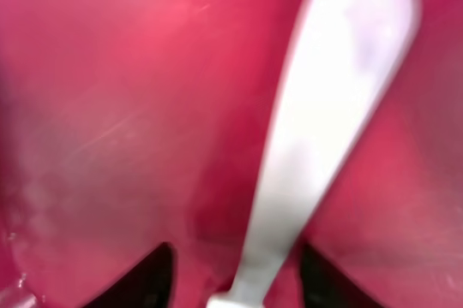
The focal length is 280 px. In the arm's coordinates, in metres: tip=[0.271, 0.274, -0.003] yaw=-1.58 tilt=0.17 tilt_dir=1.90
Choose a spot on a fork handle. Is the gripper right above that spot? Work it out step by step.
Fork handle: at (324, 136)
Where the gripper would land: (236, 250)
Gap right in the image ≈ 0.023 m
Gap up in the image ≈ 0.047 m
Image right, in the arm's axes = (cos(yaw), sin(yaw)) = (cos(-1.58), sin(-1.58)) = (-0.009, -1.000)
Image up, in the arm's axes = (-sin(yaw), cos(yaw)) = (1.000, -0.009)
Move = gap right × image right + gap up × image up = 0.023 × (-0.009, -1.000) + 0.047 × (1.000, -0.009) = (0.047, -0.023) m
Target = tip + move = (0.271, 0.274) + (0.047, -0.023) = (0.318, 0.251) m
Distance to move = √(0.047² + (-0.023)²) = 0.052 m
Lined up (within 0.02 m)? 0.052 ≥ 0.02, so no
